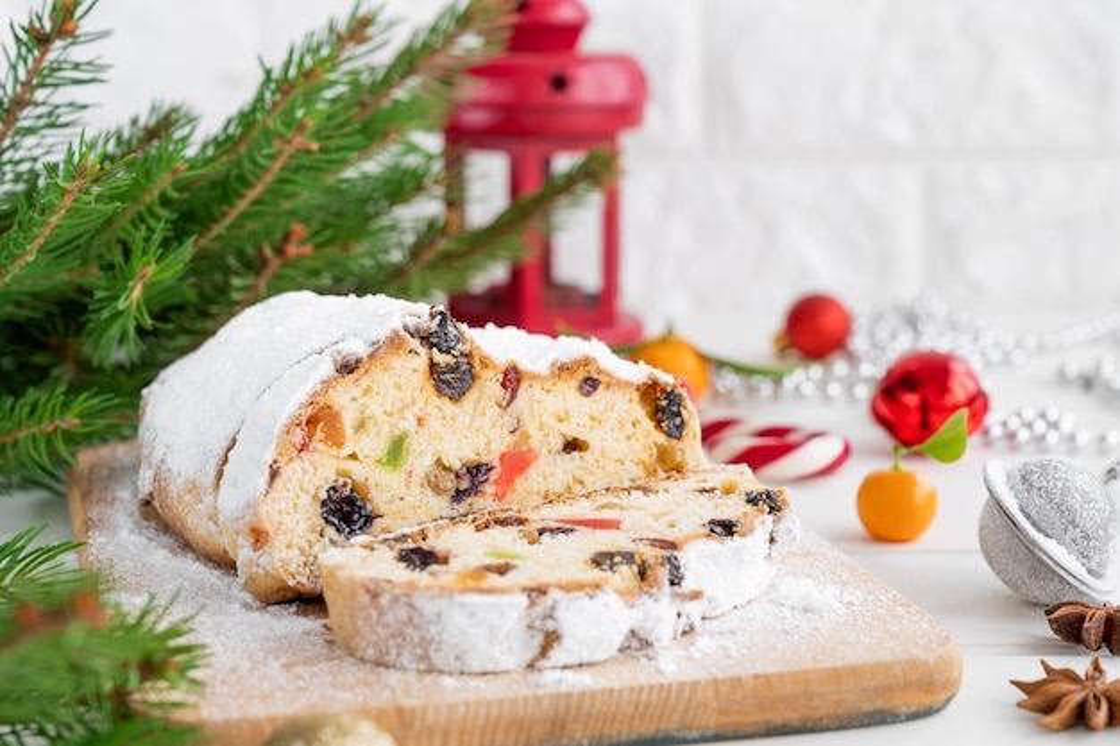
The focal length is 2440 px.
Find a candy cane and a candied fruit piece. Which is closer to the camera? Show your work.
Candy cane: pixel (773, 448), depth ≈ 76.3 cm
Candied fruit piece: pixel (593, 523), depth ≈ 62.5 cm
Compare the depths: 62.5 < 76.3
Answer: candied fruit piece
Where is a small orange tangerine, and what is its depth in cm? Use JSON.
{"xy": [897, 503], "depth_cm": 69.5}
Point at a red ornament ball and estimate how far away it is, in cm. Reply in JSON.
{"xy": [927, 396], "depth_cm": 79.7}
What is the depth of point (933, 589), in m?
0.66
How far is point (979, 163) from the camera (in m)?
1.08
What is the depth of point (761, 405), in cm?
87.0
